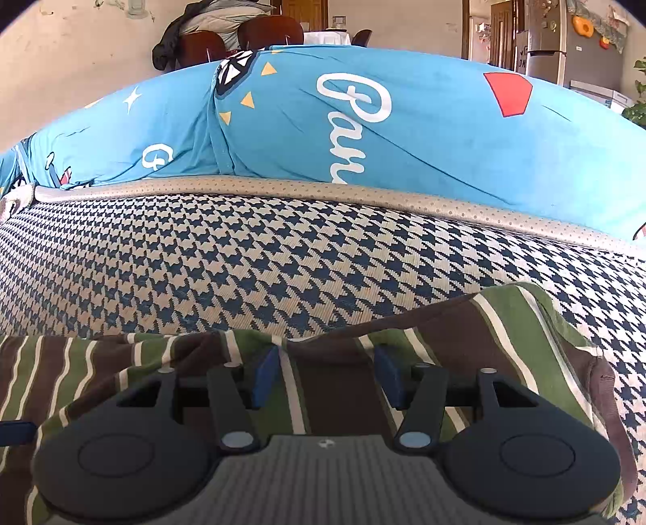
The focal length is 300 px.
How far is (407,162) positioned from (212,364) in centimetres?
27.0

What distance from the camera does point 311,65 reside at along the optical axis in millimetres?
278

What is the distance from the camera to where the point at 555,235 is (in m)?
0.249

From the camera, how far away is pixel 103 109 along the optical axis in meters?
0.362

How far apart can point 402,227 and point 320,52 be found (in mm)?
229

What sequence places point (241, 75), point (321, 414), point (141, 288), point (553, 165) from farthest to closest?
point (241, 75)
point (553, 165)
point (141, 288)
point (321, 414)

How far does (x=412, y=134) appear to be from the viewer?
0.280 metres

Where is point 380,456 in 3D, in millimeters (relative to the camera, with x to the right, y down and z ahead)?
(11, 34, 51)

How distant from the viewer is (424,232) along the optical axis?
256mm

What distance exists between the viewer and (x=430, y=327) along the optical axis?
153mm

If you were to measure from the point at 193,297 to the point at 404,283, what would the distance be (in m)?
0.155

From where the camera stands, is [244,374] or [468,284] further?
[468,284]

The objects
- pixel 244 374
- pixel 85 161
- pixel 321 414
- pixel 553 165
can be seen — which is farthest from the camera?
pixel 85 161

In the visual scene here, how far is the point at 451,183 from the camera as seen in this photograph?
29.1cm

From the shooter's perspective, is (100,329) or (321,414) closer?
(321,414)

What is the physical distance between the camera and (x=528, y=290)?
0.148m

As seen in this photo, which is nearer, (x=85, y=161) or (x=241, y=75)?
(x=241, y=75)

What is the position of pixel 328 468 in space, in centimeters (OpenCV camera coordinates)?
(0.1, 3.5, 4.8)

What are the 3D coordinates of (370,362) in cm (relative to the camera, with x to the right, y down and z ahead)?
(2.3, 4.2, 14.8)

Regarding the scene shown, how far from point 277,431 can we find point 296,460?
3.45 inches

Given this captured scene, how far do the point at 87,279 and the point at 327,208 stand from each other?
25.8cm

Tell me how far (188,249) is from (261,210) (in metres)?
0.084

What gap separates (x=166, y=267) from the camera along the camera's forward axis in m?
0.238
